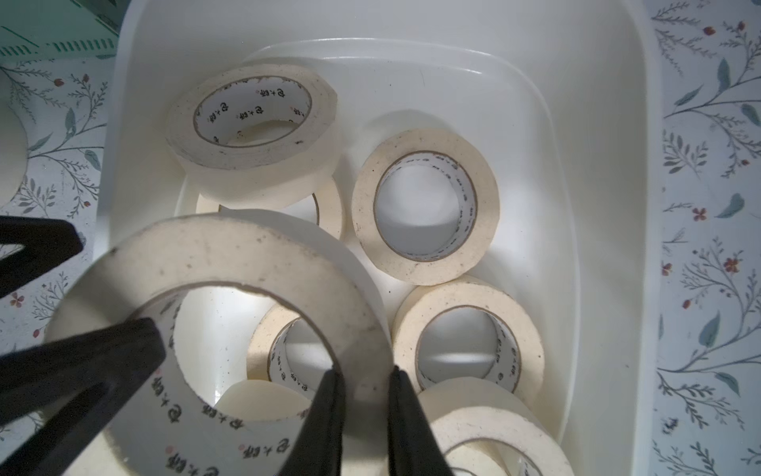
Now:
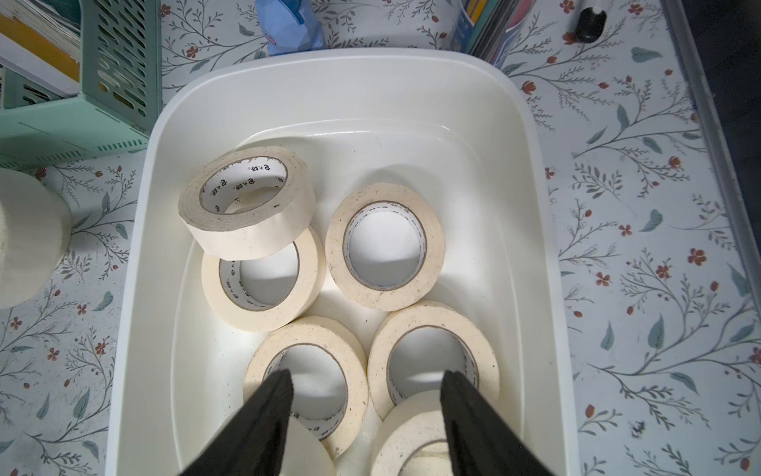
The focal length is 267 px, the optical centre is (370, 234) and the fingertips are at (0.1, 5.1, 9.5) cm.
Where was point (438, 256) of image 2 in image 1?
[489, 227]
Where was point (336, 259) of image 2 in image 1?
[365, 219]
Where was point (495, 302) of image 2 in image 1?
[542, 284]
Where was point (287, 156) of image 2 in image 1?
[310, 79]
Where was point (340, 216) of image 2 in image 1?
[373, 165]
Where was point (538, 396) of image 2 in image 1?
[598, 397]
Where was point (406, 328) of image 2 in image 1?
[443, 306]
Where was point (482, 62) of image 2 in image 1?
out of view
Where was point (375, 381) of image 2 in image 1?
[402, 362]
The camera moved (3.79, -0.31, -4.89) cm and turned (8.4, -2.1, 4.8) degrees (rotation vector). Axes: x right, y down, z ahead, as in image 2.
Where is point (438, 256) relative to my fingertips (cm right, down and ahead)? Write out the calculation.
Match in image 1: (489, 227)
Lens distortion: small
Corrected for the turn = (489, 227) rotated by (-8.4, 2.1, -4.8) degrees = (502, 256)
Shift in x = 502 − 438 = 64 px
Pixels from centre = 502 − 370 = 132 px
Depth = (focal length × move right − pixels from centre × move ahead) / shift = (267 × 3.79 − 132 × (-4.89)) / 64 = (1011.93 − (-645.48)) / 64 = 1657.41 / 64 = 25.9 cm
Right of the camera = (x − centre x) × depth / focal length = (438 − 370) × 25.9 / 267 = 6.6 cm
Down from the camera = (y − centre y) × depth / focal length = (256 − 234) × 25.9 / 267 = 2.1 cm
Offset = (right, down, depth) − fingertips = (6.6, 2.1, 25.9) − (0.1, 5.1, 9.5) = (6.5, -3.0, 16.4) cm
Is that point where the fingertips would close? no
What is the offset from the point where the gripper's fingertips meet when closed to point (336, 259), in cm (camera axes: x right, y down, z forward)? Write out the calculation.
Match in image 1: (365, 219)
Lens distortion: small
Corrected for the turn = (365, 219) rotated by (-8.4, 2.1, -4.8) degrees = (375, 258)
Shift in x = 375 − 336 = 39 px
Pixels from centre = 375 − 370 = 5 px
Depth = (focal length × move right − pixels from centre × move ahead) / shift = (267 × 3.79 − 5 × (-4.89)) / 39 = (1011.93 − (-24.45)) / 39 = 1036.38 / 39 = 26.6 cm
Right of the camera ≈ -3.4 cm
Down from the camera ≈ 2.3 cm
Offset = (right, down, depth) − fingertips = (-3.4, 2.3, 26.6) − (0.1, 5.1, 9.5) = (-3.5, -2.8, 17.1) cm
Is that point where the fingertips would close? no
